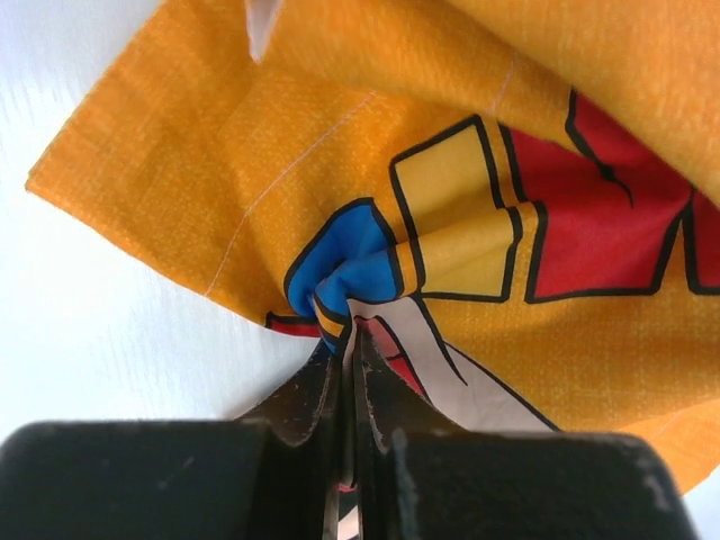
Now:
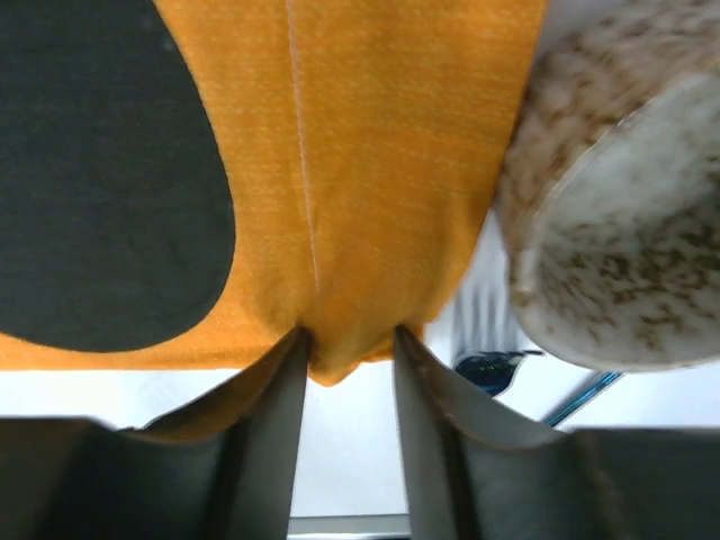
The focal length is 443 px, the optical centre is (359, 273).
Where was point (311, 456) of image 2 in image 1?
out of view
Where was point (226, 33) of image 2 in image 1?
out of view
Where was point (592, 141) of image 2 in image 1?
out of view
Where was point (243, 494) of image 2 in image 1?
on the gripper
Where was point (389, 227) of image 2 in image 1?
out of view
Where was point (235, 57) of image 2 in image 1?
out of view
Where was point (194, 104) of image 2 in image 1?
out of view
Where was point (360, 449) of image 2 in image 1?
out of view
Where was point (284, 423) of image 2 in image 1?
on the gripper
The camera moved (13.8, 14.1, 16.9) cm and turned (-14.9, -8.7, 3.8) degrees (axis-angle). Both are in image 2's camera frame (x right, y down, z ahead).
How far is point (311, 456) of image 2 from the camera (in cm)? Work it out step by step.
Match in image 1: out of view, so can't triangulate
Depth by eye ≈ 20.9 cm
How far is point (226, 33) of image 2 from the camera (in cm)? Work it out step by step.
Match in image 1: out of view, so can't triangulate
Depth by eye ≈ 8.3 cm
